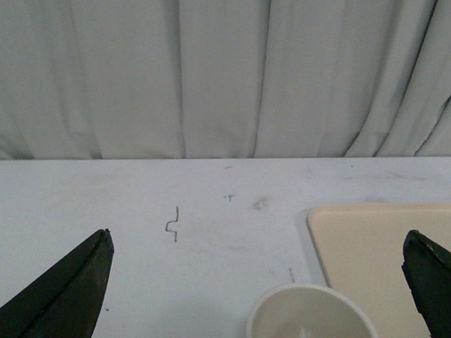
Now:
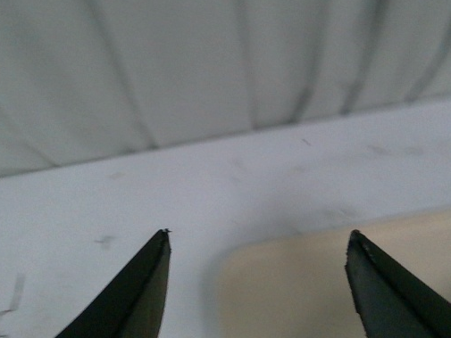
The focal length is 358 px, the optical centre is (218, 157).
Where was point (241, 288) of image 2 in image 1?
[319, 227]
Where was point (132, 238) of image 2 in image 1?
[246, 198]
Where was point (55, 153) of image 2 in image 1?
[204, 141]
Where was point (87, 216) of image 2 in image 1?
[214, 184]
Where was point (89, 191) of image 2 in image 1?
[212, 171]
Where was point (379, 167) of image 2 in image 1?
[399, 184]
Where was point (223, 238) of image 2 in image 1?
[304, 205]
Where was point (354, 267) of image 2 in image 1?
on the gripper
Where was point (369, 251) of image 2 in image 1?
on the gripper
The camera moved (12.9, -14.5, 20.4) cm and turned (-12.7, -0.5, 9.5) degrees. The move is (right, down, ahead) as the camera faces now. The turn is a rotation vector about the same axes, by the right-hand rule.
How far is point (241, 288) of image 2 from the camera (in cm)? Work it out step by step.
In image 1: (319, 227)
Lens distortion: small
Without the rotation = (319, 227) rotated by (12.7, 0.5, -9.5) degrees = (325, 130)
Shift in y = 130 - 288 = -158 px
Pixels from centre = 130 - 157 = -27 px
Depth = (focal length × move down - pixels from centre × move ahead) / shift = (358 × (-14.5) - (-27) × 20.4) / (-158) = (-5191 - (-550.8)) / (-158) = -4640.2 / (-158) = 29.4 cm
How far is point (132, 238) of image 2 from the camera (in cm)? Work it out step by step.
In image 1: (246, 198)
Lens distortion: small
Without the rotation = (246, 198) rotated by (12.7, 0.5, -9.5) degrees = (249, 113)
Shift in y = 113 - 238 = -125 px
Pixels from centre = 113 - 157 = -44 px
Depth = (focal length × move down - pixels from centre × move ahead) / shift = (358 × (-14.5) - (-44) × 20.4) / (-125) = (-5191 - (-897.6)) / (-125) = -4293.4 / (-125) = 34.3 cm
